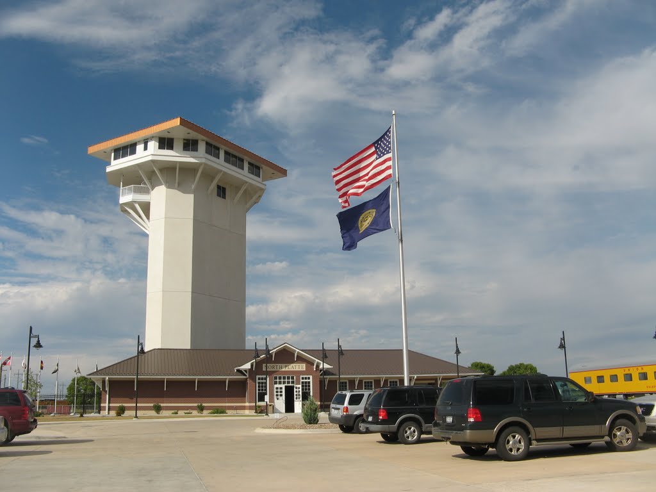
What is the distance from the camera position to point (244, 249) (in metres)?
61.9

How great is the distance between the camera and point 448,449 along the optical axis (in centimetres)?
1634

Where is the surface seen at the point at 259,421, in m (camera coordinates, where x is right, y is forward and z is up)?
(-4.14, 36.47, -10.58)

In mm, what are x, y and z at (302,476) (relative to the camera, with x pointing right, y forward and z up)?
(-518, 12102, -4599)

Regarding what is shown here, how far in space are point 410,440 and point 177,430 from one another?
15226 millimetres

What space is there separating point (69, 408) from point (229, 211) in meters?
23.7

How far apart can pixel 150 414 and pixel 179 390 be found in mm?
2758

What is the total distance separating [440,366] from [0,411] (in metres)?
39.2

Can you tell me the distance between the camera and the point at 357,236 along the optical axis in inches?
949

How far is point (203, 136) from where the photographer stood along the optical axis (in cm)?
5628

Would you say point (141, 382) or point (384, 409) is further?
point (141, 382)

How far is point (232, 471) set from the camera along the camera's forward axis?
42.9 ft

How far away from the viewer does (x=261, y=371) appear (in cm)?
4841

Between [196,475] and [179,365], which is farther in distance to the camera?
[179,365]

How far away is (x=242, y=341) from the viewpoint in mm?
59750

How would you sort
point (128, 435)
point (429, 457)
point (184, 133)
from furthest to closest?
point (184, 133) → point (128, 435) → point (429, 457)

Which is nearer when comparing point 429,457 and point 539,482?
point 539,482

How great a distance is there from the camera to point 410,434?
1845cm

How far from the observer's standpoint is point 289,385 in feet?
159

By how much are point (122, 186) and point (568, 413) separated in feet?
178

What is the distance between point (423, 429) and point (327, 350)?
3713 cm

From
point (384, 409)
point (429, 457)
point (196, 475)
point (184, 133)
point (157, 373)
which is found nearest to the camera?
point (196, 475)

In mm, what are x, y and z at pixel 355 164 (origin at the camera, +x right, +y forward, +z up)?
(1134, 24672, 3299)
